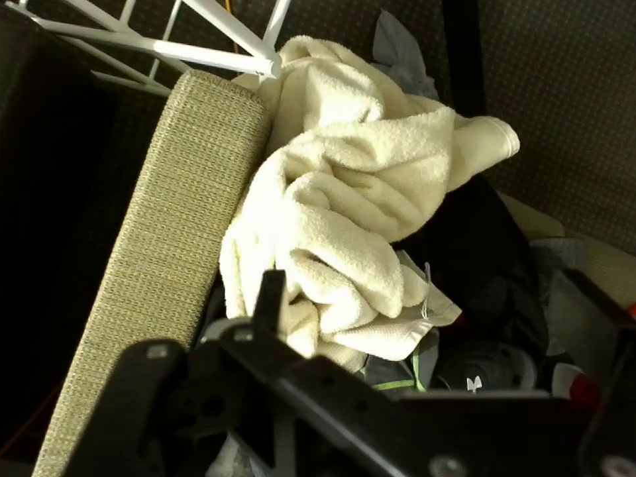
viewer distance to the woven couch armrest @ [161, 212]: 49.0 centimetres
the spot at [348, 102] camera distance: 53.6 centimetres
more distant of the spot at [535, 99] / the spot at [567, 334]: the spot at [535, 99]
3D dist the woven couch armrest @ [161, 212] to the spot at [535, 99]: 114.9 centimetres
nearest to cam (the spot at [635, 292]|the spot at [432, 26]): the spot at [635, 292]
